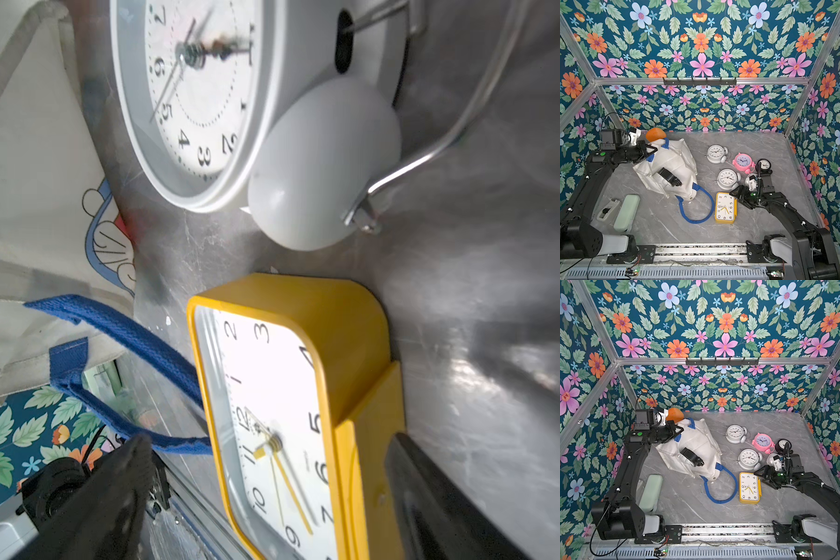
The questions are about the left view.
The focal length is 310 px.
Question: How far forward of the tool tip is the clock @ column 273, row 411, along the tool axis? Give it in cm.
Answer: 3.9

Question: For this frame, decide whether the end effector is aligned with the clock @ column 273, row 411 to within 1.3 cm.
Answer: no

